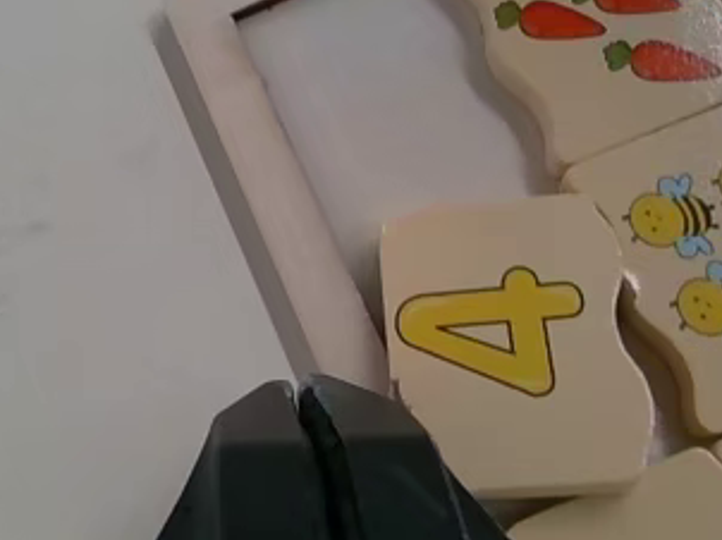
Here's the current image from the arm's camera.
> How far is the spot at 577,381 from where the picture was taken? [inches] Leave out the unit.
4.5
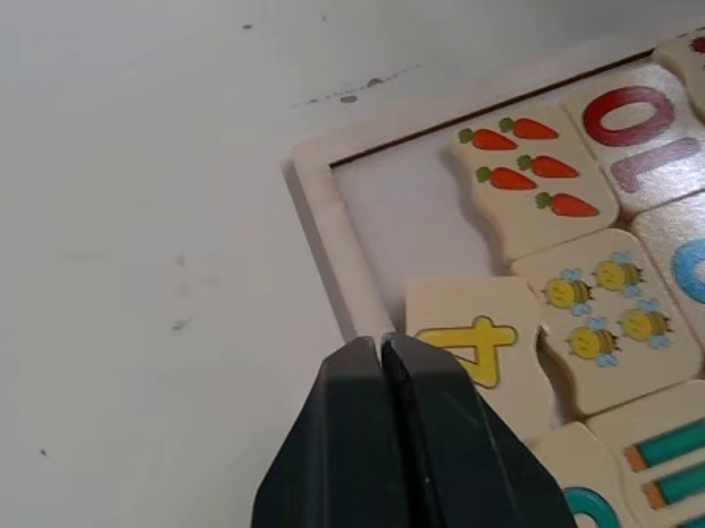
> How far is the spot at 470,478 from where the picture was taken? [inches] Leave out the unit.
2.6
